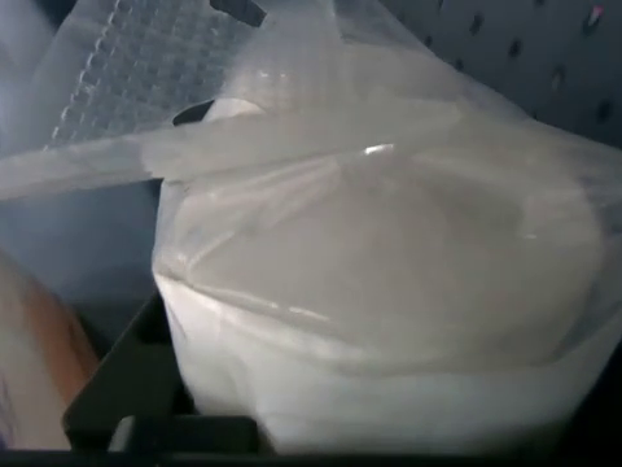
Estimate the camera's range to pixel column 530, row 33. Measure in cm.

18.1 cm

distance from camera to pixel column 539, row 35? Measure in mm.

178 mm

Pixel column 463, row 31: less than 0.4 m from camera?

yes

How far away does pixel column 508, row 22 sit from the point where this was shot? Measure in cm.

18.7 cm

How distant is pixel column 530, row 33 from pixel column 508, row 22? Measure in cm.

1.2 cm

